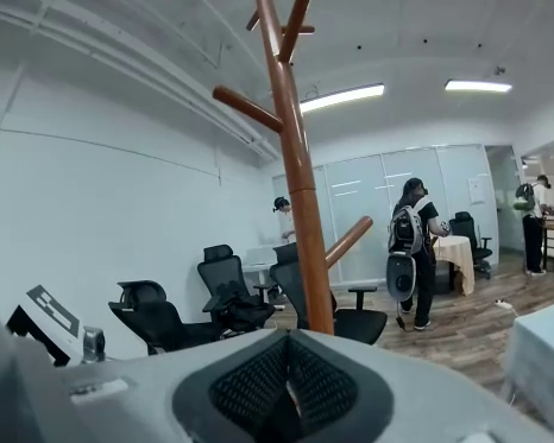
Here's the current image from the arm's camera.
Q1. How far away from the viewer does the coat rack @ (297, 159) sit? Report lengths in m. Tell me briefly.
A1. The camera is 0.19 metres from the coat rack @ (297, 159).

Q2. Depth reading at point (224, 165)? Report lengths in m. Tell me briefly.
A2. 2.63 metres from the camera.

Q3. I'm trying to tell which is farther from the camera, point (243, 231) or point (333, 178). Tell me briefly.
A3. Point (333, 178) sits farther back.

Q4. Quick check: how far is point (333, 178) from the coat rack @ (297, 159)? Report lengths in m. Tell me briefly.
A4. 3.25 metres or so.

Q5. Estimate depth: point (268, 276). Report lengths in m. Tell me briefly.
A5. Approximately 2.54 metres.

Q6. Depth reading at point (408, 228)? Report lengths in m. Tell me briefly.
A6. Approximately 1.42 metres.

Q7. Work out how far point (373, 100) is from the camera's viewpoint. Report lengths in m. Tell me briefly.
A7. The camera is 2.82 metres from point (373, 100).

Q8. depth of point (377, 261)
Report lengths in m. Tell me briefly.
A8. Somewhere near 2.90 metres.

